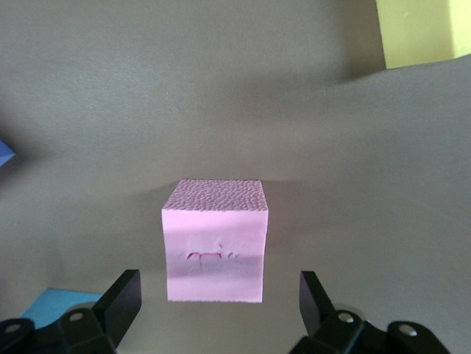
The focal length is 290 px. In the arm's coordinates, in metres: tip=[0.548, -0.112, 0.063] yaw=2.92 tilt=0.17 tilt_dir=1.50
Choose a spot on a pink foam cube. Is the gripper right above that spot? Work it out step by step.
Pink foam cube: at (215, 239)
Going straight down, the gripper lands at: (220, 277)
Gap right in the image ≈ -0.003 m
Gap up in the image ≈ 0.026 m
Image right, in the arm's axes = (cos(yaw), sin(yaw)) = (cos(2.92), sin(2.92)) = (-0.976, 0.220)
Image up, in the arm's axes = (-sin(yaw), cos(yaw)) = (-0.220, -0.976)
Move = gap right · image right + gap up · image up = -0.003 · (-0.976, 0.220) + 0.026 · (-0.220, -0.976) = (-0.003, -0.026) m
Target = tip + move = (0.548, -0.112) + (-0.003, -0.026) = (0.545, -0.138) m
Length of the move = √((-0.003)² + (-0.026)²) = 0.026 m
Lined up (within 0.02 m)? 0.026 ≥ 0.02, so no
